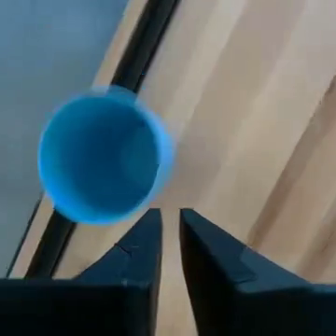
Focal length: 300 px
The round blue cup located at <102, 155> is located 16.4 cm from the end effector's fingertips.
